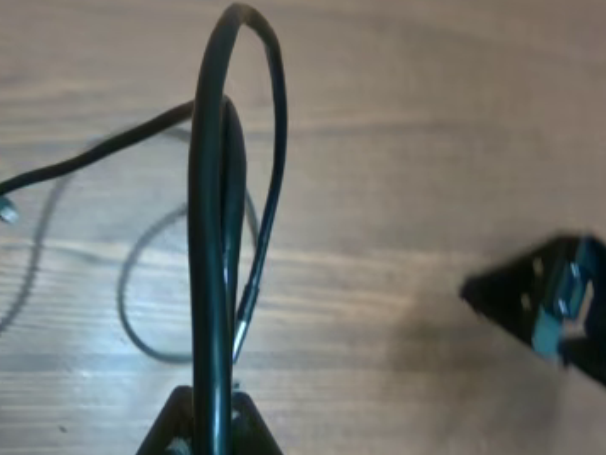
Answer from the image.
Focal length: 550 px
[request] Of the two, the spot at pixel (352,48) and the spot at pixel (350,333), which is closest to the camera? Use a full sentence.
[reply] Between the spot at pixel (352,48) and the spot at pixel (350,333), the one that comes first in depth is the spot at pixel (350,333).
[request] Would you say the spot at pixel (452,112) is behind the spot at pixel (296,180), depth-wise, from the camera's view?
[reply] yes
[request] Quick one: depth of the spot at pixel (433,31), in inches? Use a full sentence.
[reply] The spot at pixel (433,31) appears at a camera distance of 20.5 inches.
